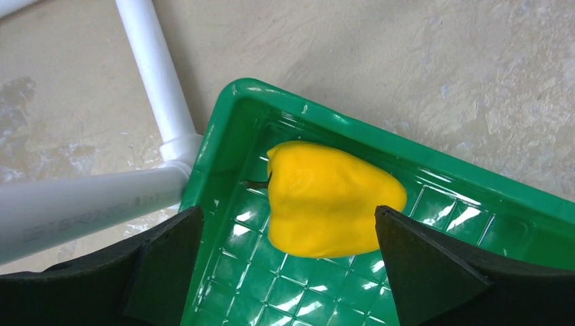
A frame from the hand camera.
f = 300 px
What gripper opening do I need for the yellow pepper?
=> The breadth of the yellow pepper is about 0.084 metres.
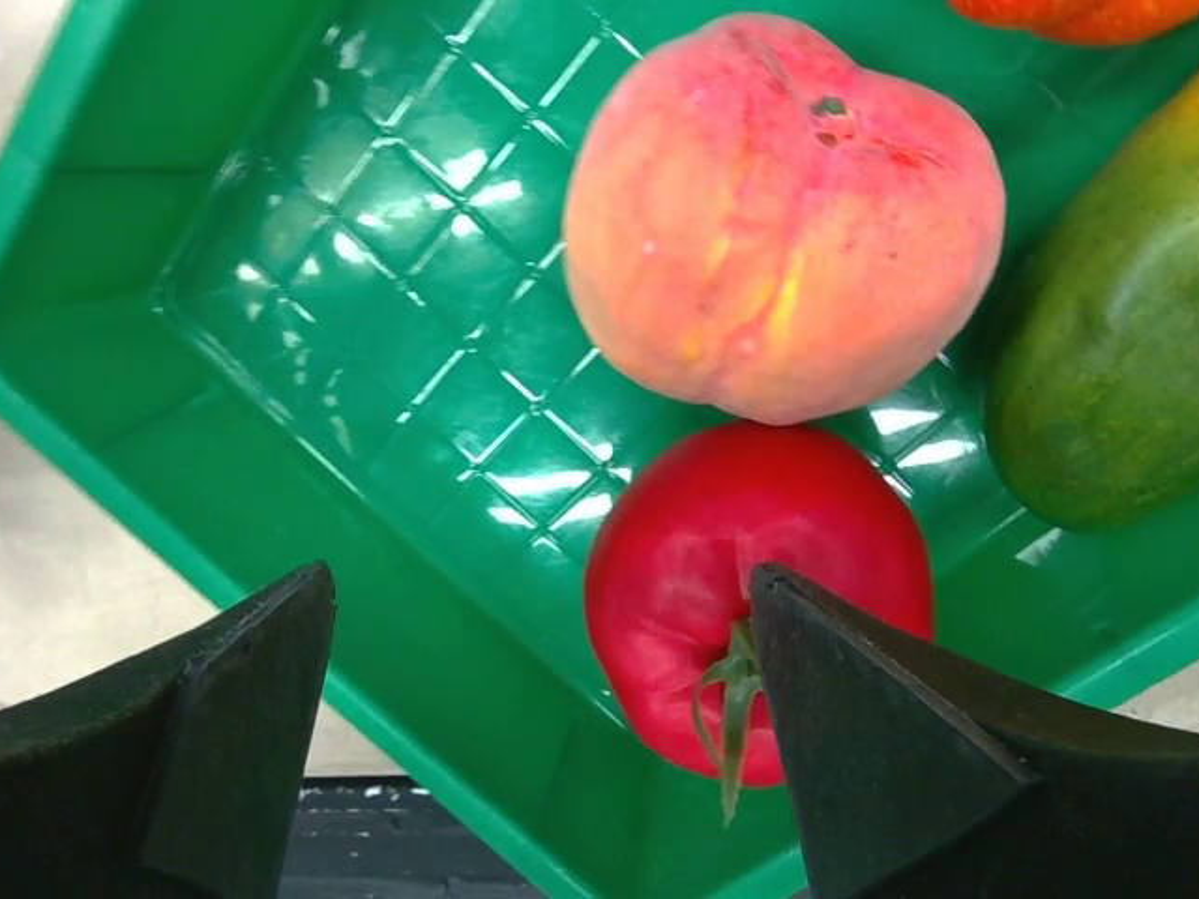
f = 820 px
What gripper opening do I need for the peach?
=> The breadth of the peach is about 0.074 metres.
